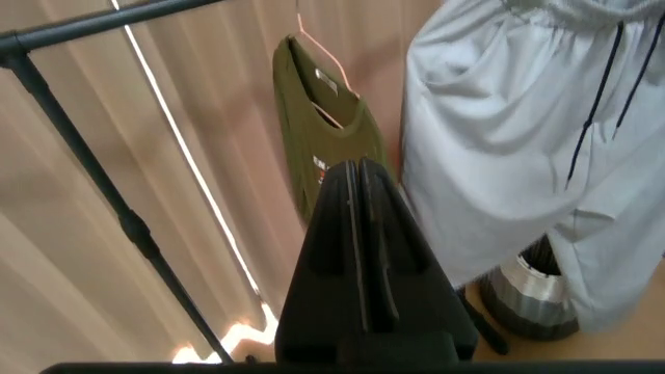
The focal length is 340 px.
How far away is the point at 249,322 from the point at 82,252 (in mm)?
559

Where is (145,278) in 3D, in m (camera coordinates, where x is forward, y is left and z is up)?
(0.940, 0.508, -0.256)

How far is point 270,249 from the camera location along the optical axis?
1.065 metres

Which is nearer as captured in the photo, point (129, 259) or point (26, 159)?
point (26, 159)

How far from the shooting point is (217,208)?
880mm

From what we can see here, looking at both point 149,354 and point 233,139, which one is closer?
point 233,139

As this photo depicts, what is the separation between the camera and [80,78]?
2.145ft

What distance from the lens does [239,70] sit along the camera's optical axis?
0.762 metres

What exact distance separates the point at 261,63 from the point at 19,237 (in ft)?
2.217

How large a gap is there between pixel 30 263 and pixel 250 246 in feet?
1.718

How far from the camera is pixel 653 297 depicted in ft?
3.509

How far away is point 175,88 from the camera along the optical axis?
71.0 cm

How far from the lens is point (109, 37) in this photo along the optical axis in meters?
0.631

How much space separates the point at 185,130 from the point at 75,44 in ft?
0.804

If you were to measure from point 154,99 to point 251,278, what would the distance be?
594 mm

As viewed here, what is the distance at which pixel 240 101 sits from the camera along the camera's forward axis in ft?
2.631

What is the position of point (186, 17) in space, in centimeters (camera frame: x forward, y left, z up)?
(67.4, 28.3, 34.4)

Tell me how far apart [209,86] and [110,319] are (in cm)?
73.8

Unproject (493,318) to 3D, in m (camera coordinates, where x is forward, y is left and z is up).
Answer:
(1.110, -0.552, -0.436)

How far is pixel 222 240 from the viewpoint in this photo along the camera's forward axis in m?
0.922

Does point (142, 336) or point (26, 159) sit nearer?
point (26, 159)
